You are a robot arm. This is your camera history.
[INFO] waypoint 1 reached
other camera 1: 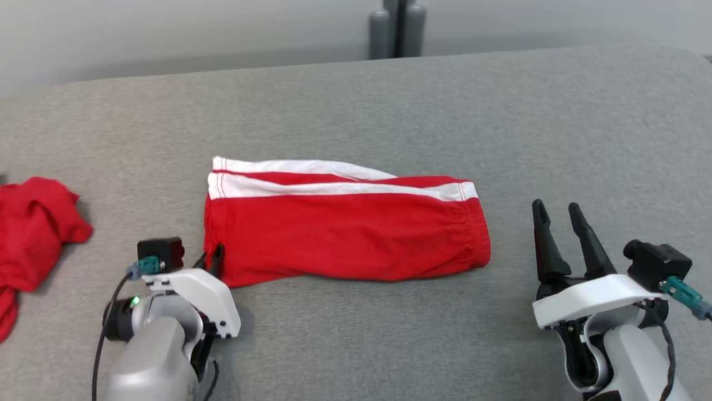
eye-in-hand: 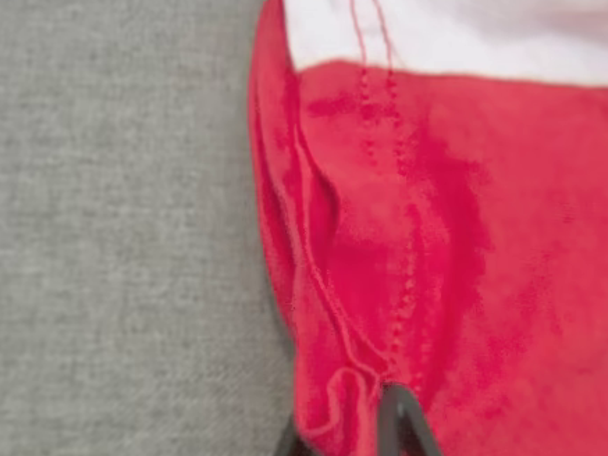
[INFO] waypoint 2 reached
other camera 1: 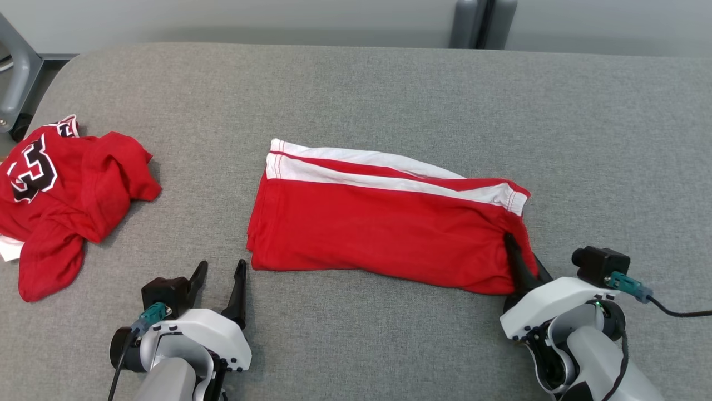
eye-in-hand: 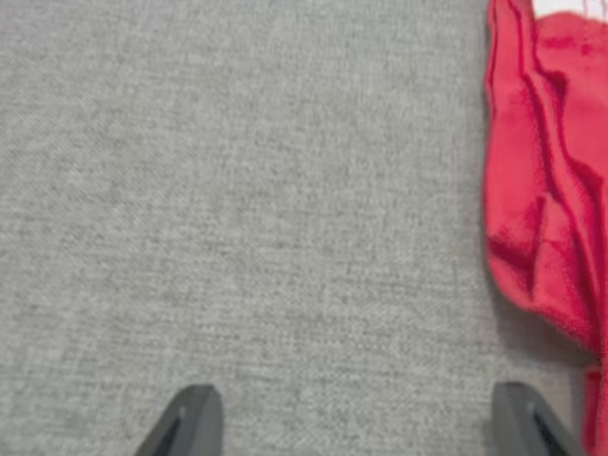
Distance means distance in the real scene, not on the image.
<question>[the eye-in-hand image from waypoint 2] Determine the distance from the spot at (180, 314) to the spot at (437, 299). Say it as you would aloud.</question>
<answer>Four centimetres</answer>
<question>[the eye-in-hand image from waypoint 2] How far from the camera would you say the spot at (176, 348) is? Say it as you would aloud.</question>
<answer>Eleven centimetres</answer>
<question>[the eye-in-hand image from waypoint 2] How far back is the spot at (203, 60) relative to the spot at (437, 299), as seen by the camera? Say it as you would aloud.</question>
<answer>Five centimetres</answer>
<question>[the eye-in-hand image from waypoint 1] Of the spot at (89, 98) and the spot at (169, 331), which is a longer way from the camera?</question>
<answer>The spot at (89, 98)</answer>
